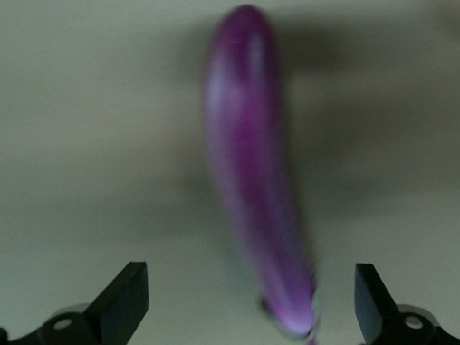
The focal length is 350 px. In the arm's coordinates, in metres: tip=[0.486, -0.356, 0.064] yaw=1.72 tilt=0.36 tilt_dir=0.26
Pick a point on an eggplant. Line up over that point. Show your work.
Eggplant: pixel (254, 198)
Going straight down, the gripper lands at: (253, 212)
Error right in the image ≈ 0.001 m
Error up in the image ≈ 0.010 m
Image right, in the arm's axes = (cos(yaw), sin(yaw)) = (cos(1.72), sin(1.72)) = (-0.149, 0.989)
Image up, in the arm's axes = (-sin(yaw), cos(yaw)) = (-0.989, -0.149)
Move = error right · image right + error up · image up = 0.001 · (-0.149, 0.989) + 0.010 · (-0.989, -0.149) = (-0.010, -0.001) m
Target = tip + move = (0.486, -0.356) + (-0.010, -0.001) = (0.476, -0.357) m
Length of the move = √((-0.010)² + (-0.001)²) = 0.010 m
Already lined up (within 0.02 m)? 0.010 < 0.02, so yes
